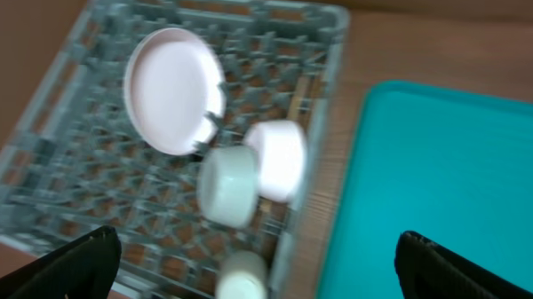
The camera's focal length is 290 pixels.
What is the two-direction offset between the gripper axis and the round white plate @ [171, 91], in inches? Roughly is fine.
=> Move the gripper 5in left and 2in down.
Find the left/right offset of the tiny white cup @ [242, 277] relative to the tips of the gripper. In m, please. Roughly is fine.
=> It comes to 0.02m left.
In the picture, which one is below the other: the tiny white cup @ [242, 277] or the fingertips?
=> The tiny white cup @ [242, 277] appears below the fingertips in the picture.
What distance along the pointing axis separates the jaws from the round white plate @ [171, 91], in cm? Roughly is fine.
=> Close to 35cm.
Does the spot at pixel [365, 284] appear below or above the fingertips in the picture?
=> In the picture, the spot at pixel [365, 284] is below the fingertips.
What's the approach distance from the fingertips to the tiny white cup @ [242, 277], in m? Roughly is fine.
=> Roughly 0.16m ahead of the tips.
